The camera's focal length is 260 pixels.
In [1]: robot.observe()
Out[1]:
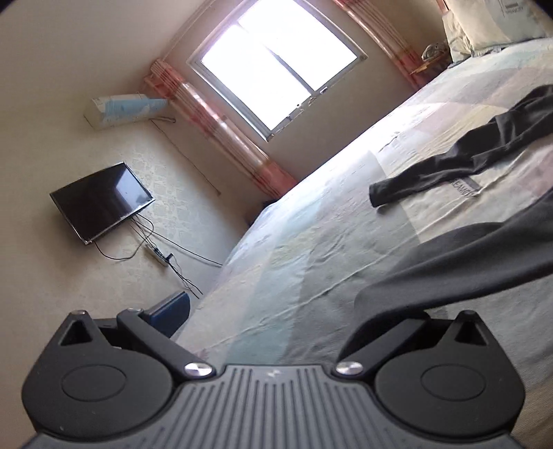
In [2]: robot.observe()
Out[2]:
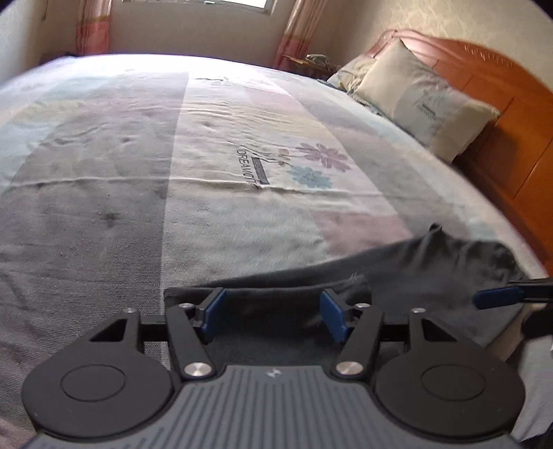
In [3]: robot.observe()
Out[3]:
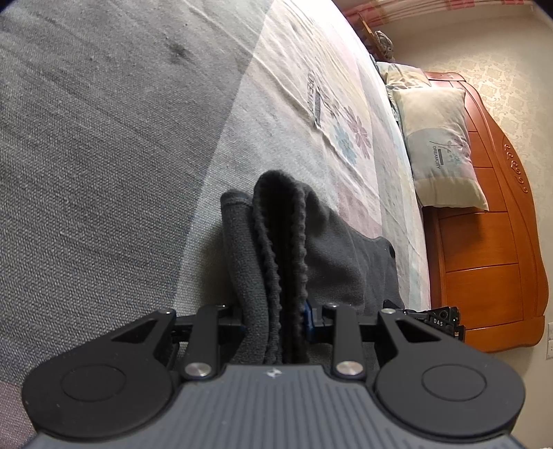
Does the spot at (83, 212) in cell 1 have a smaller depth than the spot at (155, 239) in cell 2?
no
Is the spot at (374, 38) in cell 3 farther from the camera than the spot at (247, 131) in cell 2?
yes
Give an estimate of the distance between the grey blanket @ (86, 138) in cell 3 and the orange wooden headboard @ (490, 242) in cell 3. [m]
about 1.29 m
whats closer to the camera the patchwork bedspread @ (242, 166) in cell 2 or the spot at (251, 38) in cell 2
the patchwork bedspread @ (242, 166) in cell 2
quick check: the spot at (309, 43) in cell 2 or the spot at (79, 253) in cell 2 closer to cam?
the spot at (79, 253) in cell 2
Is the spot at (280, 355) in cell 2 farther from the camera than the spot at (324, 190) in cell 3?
no
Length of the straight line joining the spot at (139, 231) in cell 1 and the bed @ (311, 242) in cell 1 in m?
about 1.48 m
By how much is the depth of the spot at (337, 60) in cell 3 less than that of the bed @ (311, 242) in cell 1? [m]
0.19 m
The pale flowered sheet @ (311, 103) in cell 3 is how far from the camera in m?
about 0.28 m
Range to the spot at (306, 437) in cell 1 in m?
about 0.04 m
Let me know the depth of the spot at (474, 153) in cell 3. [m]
about 1.00 m
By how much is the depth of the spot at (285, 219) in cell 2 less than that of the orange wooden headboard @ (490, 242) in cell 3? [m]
0.56 m
